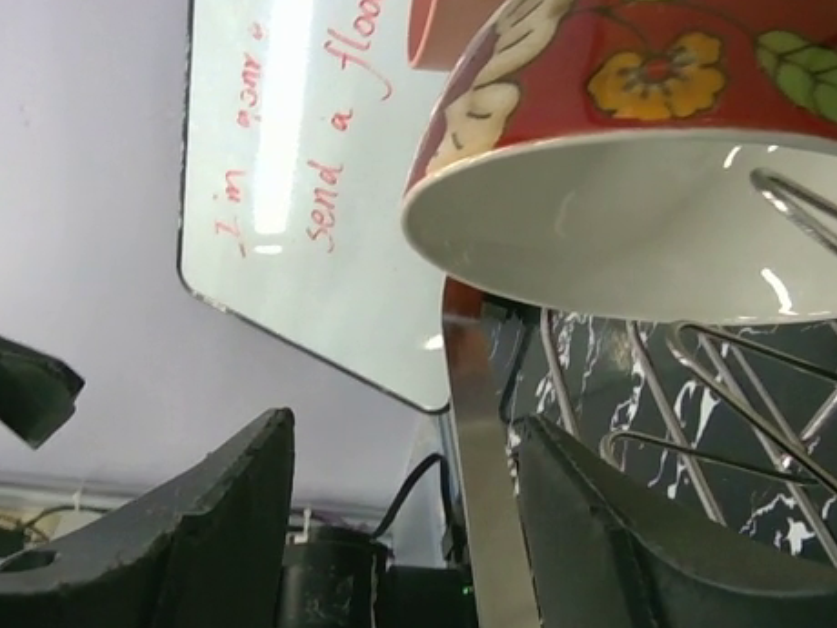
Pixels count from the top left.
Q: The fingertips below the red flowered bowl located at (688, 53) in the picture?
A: Yes
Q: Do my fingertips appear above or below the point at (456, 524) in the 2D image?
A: Above
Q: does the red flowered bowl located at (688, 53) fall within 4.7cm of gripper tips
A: No
